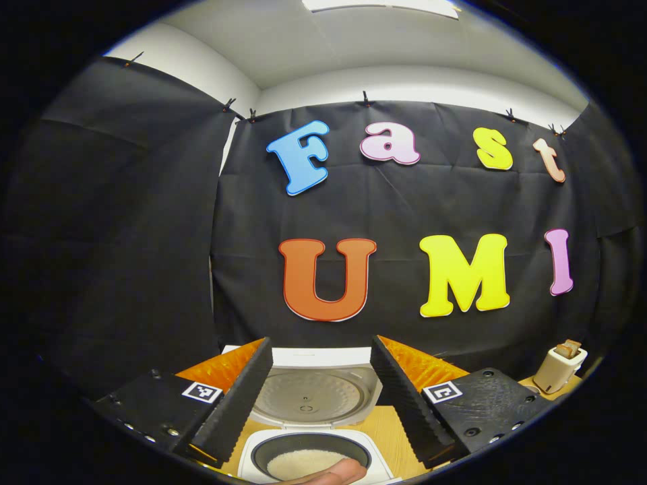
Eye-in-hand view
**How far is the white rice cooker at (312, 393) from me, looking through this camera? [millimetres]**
241

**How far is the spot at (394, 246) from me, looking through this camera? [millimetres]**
639

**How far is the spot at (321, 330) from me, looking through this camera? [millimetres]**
627

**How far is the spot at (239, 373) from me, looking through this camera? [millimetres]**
88

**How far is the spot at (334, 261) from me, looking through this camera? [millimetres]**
673

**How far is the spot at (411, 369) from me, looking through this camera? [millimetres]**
91

